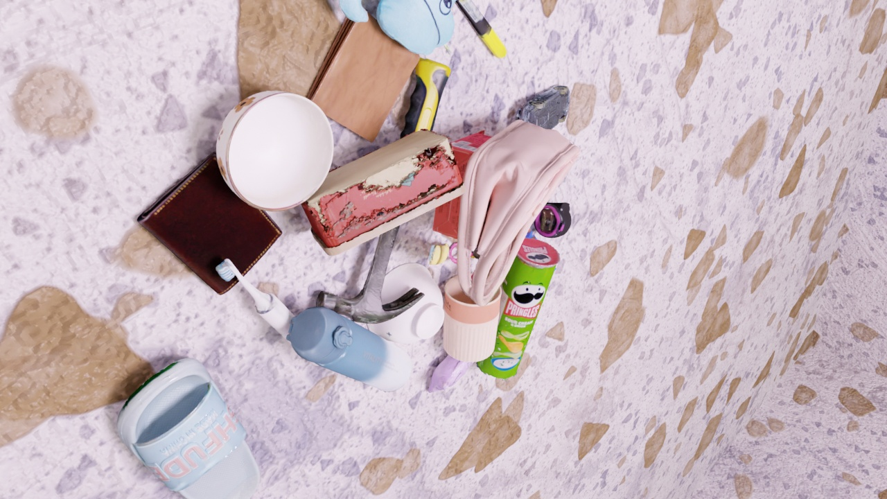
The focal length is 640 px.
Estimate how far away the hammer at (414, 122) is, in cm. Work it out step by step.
Edges: (449, 66), (342, 314)
Physical span across the line of sight ~ 32.5 cm
Apparent span = sqrt((449 - 342)**2 + (314 - 66)**2) = 270 px
Depth = focal length * physical span / apparent span = 640 * 32.5 / 270 = 77.0 cm
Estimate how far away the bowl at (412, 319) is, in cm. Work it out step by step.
Edges: (405, 263), (405, 344)
Physical span across the line of sight ~ 10.9 cm
Apparent span = 344 - 263 = 81 px
Depth = focal length * physical span / apparent span = 640 * 10.9 / 81 = 86.1 cm
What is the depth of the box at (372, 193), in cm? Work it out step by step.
Edges: (309, 224), (454, 157)
Physical span across the line of sight ~ 17.1 cm
Apparent span = sqrt((454 - 309)**2 + (224 - 157)**2) = 160 px
Depth = focal length * physical span / apparent span = 640 * 17.1 / 160 = 68.4 cm
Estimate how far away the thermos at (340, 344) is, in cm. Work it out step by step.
Edges: (290, 323), (409, 375)
Physical span across the line of sight ~ 15.9 cm
Apparent span = sqrt((409 - 290)**2 + (375 - 323)**2) = 130 px
Depth = focal length * physical span / apparent span = 640 * 15.9 / 130 = 78.3 cm
